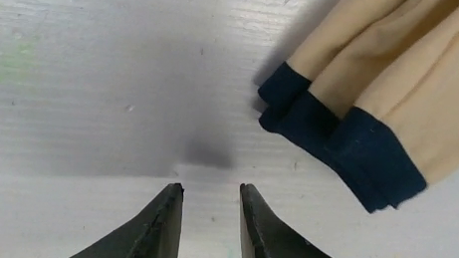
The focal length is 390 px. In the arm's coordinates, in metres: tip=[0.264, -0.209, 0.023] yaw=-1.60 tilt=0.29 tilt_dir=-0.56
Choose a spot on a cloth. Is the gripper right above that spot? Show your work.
Cloth: at (422, 65)
Spot straight below the gripper: (208, 168)
Offset right in the picture: about 0.070 m
Offset up in the picture: about 0.050 m
Picture right, in the arm's axes = (cos(yaw), sin(yaw)) = (cos(-1.60), sin(-1.60)) = (-0.029, -1.000)
Picture up, in the arm's axes = (-sin(yaw), cos(yaw)) = (1.000, -0.029)
Move = offset right * picture right + offset up * picture up = 0.070 * (-0.029, -1.000) + 0.050 * (1.000, -0.029) = (0.048, -0.071) m
Target = tip + move = (0.264, -0.209) + (0.048, -0.071) = (0.312, -0.280) m
Distance to move = sqrt(0.048^2 + (-0.071)^2) = 0.086 m
Lined up (within 0.02 m)? 0.086 >= 0.02, so no
